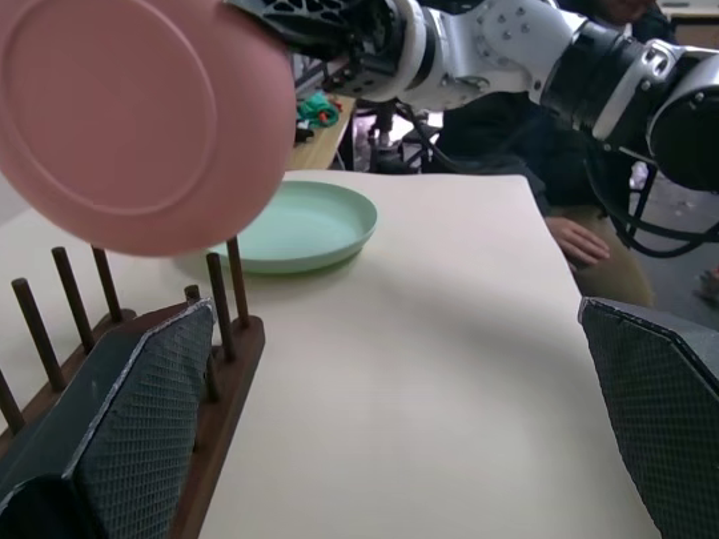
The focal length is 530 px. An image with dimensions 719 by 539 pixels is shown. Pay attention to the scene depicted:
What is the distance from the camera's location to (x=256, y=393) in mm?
329

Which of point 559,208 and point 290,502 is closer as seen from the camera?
point 290,502

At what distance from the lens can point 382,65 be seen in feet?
1.065

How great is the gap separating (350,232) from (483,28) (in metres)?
0.238

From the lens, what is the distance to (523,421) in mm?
310

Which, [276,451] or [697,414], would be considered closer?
[697,414]

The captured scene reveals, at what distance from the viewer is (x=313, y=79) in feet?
1.047

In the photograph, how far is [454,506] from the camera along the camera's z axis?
26.0cm

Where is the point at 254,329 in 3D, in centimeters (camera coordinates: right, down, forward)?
(-7.2, 4.1, 35.9)

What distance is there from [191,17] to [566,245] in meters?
0.822

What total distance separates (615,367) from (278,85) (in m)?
0.223

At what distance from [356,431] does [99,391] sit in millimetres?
252

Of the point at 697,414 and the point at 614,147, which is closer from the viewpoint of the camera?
the point at 697,414

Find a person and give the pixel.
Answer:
(498, 132)

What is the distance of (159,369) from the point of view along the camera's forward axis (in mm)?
76

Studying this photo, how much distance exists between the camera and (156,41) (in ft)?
0.776

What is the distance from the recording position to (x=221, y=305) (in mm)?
305

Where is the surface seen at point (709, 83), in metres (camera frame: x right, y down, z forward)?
(0.183, -0.098, 0.276)
